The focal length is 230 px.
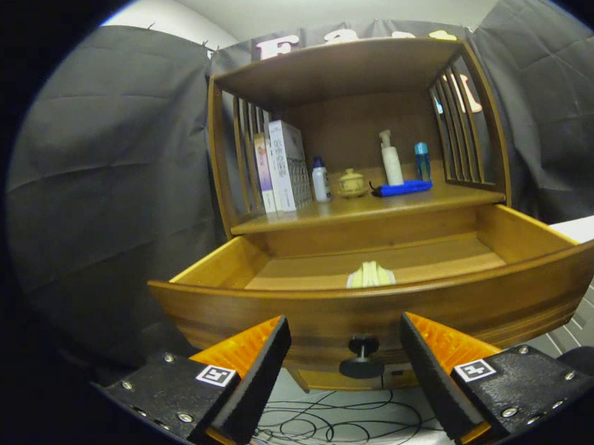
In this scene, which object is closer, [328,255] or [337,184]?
[328,255]

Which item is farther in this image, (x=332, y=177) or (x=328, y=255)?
(x=332, y=177)

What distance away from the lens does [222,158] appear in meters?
0.442

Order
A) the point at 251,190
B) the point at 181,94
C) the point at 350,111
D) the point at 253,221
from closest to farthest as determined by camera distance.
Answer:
the point at 253,221, the point at 251,190, the point at 350,111, the point at 181,94

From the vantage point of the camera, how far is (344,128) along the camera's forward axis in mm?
660

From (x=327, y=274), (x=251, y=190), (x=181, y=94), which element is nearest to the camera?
(x=327, y=274)

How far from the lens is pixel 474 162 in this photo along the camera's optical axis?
39.9 centimetres

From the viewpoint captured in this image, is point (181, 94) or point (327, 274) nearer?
point (327, 274)

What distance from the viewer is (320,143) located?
0.695 metres

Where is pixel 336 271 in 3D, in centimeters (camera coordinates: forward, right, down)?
(43.1, 7.3, 10.8)

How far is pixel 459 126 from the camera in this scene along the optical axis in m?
0.417

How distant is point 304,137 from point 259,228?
1.418ft

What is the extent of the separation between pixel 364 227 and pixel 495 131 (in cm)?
34.8

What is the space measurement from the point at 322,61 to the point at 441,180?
522 millimetres

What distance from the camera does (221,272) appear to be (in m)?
0.376

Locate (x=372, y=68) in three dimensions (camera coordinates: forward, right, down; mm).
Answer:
(415, 157, -425)

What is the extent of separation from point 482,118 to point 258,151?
0.963 metres

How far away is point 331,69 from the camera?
0.426 metres

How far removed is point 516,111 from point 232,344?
136.7cm

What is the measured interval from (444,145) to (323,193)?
0.400 meters

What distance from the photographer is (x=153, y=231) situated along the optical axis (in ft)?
2.826

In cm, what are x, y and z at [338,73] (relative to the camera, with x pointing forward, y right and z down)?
(44.7, 8.0, -41.5)

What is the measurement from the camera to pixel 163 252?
88.3cm
